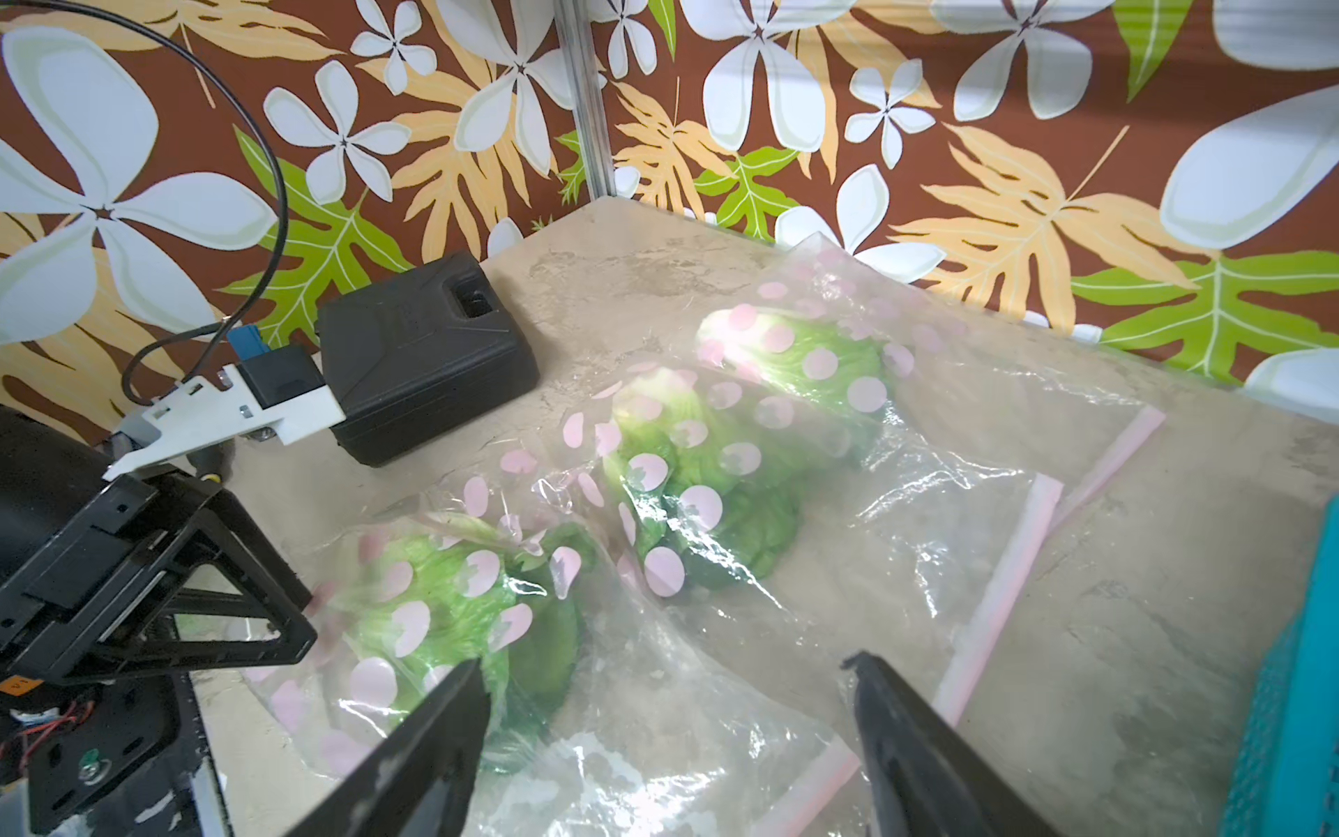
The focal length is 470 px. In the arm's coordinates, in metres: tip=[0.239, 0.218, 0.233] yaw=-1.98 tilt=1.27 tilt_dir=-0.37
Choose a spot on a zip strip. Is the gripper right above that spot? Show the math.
Zip strip: at (1001, 594)
Going straight down, the gripper lands: below the picture
Error right in the picture ≈ 0.200 m
Error up in the picture ≈ 0.120 m
Picture right, in the arm's axes = (cos(yaw), sin(yaw)) = (cos(-1.98), sin(-1.98)) = (-0.398, -0.917)
Picture up, in the arm's axes = (-sin(yaw), cos(yaw)) = (0.917, -0.398)
Move = error right × picture right + error up × picture up = 0.200 × (-0.398, -0.917) + 0.120 × (0.917, -0.398) = (0.030, -0.231) m
Goal = tip + move = (0.239, 0.218) + (0.030, -0.231) = (0.269, -0.013) m
Length of the move = √(0.030² + (-0.231)²) = 0.233 m
Lined up (within 0.02 m)? 0.233 ≥ 0.02, so no
